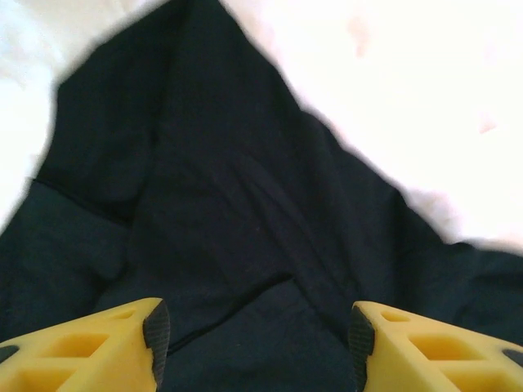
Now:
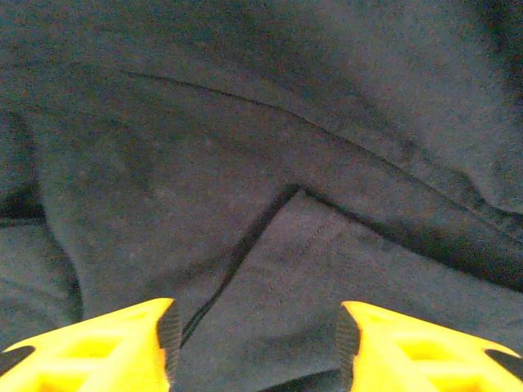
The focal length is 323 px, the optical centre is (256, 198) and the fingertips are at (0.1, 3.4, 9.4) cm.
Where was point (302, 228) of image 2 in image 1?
[282, 299]
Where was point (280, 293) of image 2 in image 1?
[255, 335]
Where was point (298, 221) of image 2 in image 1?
[282, 295]
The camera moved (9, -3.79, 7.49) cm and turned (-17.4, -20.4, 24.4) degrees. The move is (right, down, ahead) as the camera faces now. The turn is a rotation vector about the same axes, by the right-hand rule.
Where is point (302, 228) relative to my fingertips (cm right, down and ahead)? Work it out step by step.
Same point in image 1: (282, 299)
Lens distortion: small
With the camera's turn undone = (282, 299) rotated by (17.4, 20.4, -24.4) degrees = (423, 158)
Shift in x = 423 - 302 = 121 px
Pixels from centre = 423 - 256 = 167 px
Depth = (focal length * move right - pixels from centre * move ahead) / shift = (323 * 9 - 167 * 7.49) / 121 = (2907 - 1250.83) / 121 = 1656.17 / 121 = 13.7 cm
Right of the camera = (x - centre x) * depth / focal length = (302 - 256) * 13.7 / 323 = 2.0 cm
Down from the camera = (y - centre y) * depth / focal length = (228 - 198) * 13.7 / 323 = 1.3 cm
Offset = (right, down, depth) - fingertips = (2.0, 1.3, 13.7) - (0.1, 3.4, 9.4) = (1.9, -2.1, 4.3) cm
If I closed now, would that point be between the fingertips? no
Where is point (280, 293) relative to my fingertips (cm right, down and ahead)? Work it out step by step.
Same point in image 1: (255, 335)
Lens distortion: small
With the camera's turn undone = (255, 335) rotated by (17.4, 20.4, -24.4) degrees = (406, 202)
Shift in x = 406 - 280 = 126 px
Pixels from centre = 406 - 256 = 150 px
Depth = (focal length * move right - pixels from centre * move ahead) / shift = (323 * 9 - 150 * 7.49) / 126 = (2907 - 1123.5) / 126 = 1783.5 / 126 = 14.2 cm
Right of the camera = (x - centre x) * depth / focal length = (280 - 256) * 14.2 / 323 = 1.1 cm
Down from the camera = (y - centre y) * depth / focal length = (293 - 198) * 14.2 / 323 = 4.2 cm
Offset = (right, down, depth) - fingertips = (1.1, 4.2, 14.2) - (0.1, 3.4, 9.4) = (1.0, 0.8, 4.8) cm
If I closed now, would that point be between the fingertips? no
